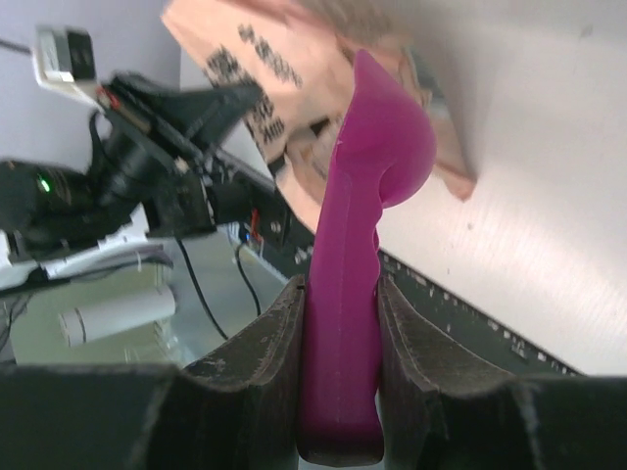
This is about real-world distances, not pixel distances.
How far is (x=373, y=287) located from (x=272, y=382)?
0.065 metres

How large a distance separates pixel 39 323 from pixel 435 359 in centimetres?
92.2

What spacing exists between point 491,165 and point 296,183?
0.168 meters

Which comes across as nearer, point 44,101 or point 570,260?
point 570,260

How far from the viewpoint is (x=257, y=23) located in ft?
1.087

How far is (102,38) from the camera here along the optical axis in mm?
708

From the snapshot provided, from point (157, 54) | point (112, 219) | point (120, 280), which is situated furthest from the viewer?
point (120, 280)

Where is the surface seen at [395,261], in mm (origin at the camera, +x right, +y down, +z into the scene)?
(90, 29, 455)

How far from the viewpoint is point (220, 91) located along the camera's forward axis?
0.370m

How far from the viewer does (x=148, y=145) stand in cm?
36.5

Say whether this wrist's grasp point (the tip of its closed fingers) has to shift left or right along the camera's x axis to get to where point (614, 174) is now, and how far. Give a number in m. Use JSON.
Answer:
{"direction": "right", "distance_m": 0.205}

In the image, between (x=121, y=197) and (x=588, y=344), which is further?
(x=121, y=197)

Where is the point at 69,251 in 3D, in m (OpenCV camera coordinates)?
(-0.223, 0.015, 0.403)

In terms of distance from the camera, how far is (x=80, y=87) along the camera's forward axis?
366 millimetres

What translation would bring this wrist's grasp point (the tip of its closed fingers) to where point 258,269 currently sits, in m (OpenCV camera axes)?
(-0.095, 0.037, 0.514)

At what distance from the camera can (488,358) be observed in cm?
38.7

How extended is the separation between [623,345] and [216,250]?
2.017 ft

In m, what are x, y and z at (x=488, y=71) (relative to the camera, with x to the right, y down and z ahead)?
(0.146, -0.136, 0.340)

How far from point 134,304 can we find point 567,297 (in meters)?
0.811

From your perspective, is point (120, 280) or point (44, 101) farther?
point (120, 280)

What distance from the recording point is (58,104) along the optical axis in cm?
71.5

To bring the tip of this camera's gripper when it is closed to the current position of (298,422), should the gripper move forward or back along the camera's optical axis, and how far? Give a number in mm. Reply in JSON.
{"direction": "back", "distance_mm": 49}

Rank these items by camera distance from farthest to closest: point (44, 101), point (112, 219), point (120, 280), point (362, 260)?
point (120, 280) → point (44, 101) → point (112, 219) → point (362, 260)

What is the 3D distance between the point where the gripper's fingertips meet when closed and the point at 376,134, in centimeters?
6.8

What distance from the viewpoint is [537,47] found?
30.8 cm

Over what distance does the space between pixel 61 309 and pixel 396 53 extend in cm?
79.0

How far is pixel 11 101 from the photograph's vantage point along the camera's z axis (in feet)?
2.212
